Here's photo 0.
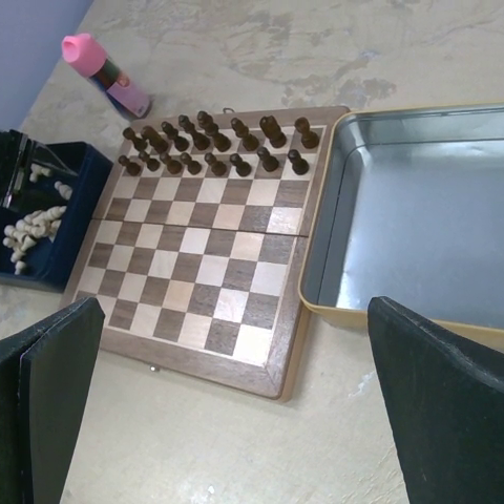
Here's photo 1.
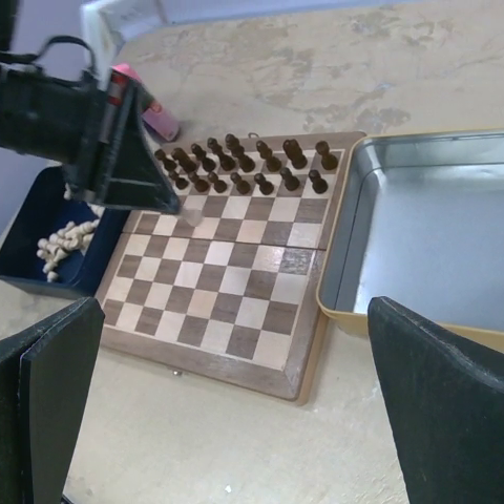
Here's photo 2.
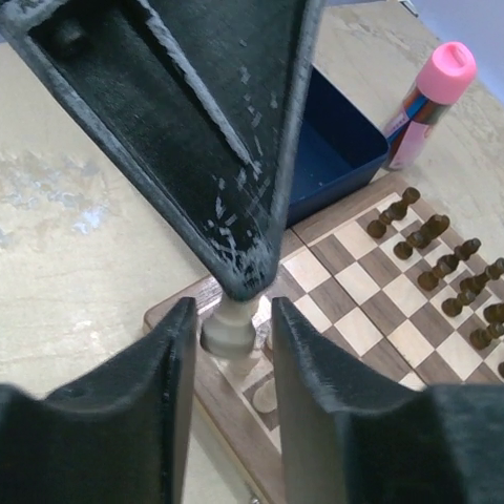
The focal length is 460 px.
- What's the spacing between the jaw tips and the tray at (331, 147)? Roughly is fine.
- Something like 14 inches.
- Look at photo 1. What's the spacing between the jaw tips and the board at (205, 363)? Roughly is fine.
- Approximately 12 inches.
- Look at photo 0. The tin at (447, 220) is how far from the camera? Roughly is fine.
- Somewhere near 15 inches.
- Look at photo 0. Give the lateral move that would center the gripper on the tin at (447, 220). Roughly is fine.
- 7 inches to the right or so.
